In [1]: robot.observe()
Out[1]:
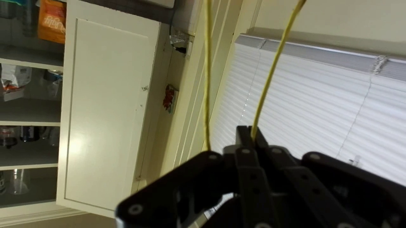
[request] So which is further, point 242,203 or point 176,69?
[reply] Point 176,69
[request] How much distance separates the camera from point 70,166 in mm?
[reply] 1249 millimetres
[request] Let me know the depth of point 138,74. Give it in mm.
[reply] 1052 millimetres
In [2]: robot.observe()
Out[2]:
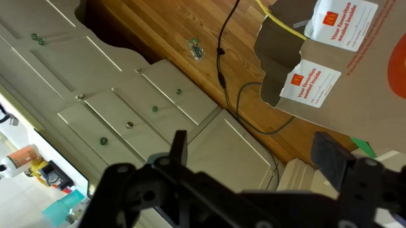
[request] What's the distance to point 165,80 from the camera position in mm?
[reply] 1463 millimetres
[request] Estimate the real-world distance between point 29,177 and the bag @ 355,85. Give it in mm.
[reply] 1603 millimetres
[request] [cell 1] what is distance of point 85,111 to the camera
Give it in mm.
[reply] 1139 millimetres
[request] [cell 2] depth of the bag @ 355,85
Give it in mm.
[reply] 338 millimetres
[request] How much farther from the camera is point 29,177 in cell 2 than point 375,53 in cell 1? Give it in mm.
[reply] 815 millimetres
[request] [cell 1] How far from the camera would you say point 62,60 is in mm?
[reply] 1194 millimetres
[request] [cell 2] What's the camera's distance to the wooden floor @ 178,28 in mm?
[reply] 1460 millimetres
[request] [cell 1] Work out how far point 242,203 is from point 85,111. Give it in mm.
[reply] 1216 millimetres
